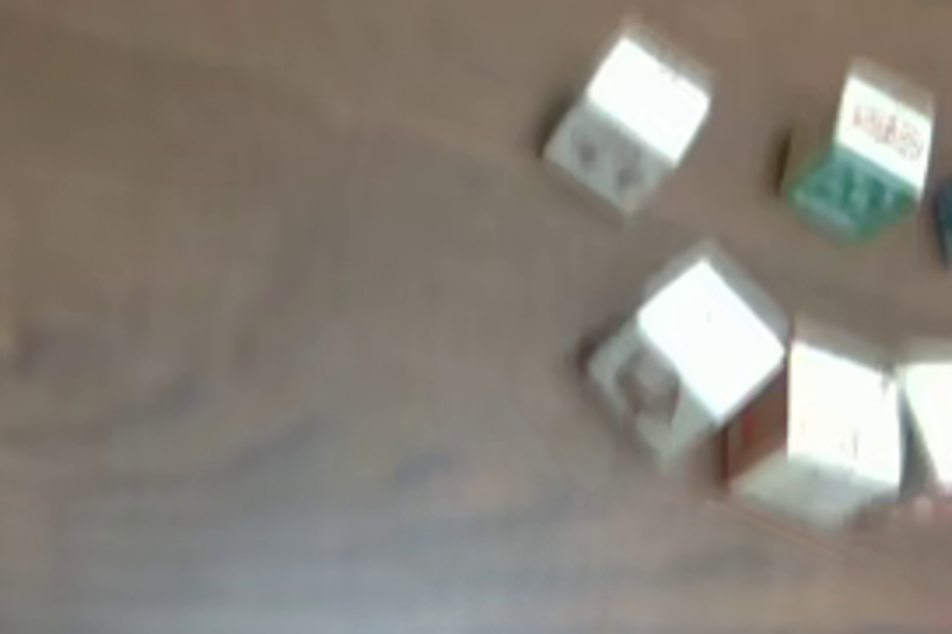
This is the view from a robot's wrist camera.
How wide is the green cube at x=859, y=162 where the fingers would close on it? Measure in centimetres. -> ~3.4 centimeters.
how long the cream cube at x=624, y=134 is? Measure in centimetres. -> ~4.4 centimeters.
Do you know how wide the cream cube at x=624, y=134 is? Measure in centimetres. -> ~2.9 centimeters.
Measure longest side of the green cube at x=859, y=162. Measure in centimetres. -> ~5.0 centimeters.
